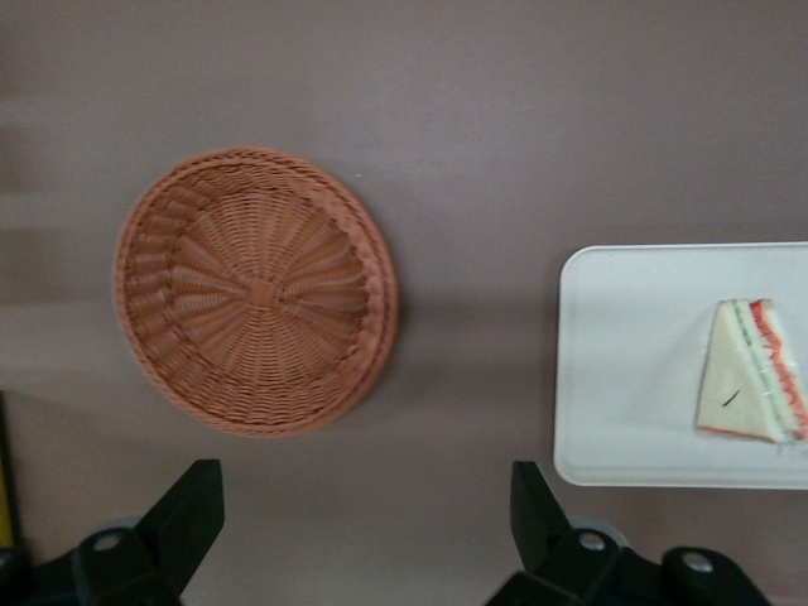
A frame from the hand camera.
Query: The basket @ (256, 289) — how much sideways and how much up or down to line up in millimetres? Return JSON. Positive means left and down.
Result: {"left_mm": 148, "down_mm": -12}
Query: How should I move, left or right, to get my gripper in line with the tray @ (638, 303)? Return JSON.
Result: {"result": "right"}
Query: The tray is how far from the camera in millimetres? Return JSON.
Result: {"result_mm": 505}
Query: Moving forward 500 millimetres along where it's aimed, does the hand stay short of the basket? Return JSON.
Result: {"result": false}
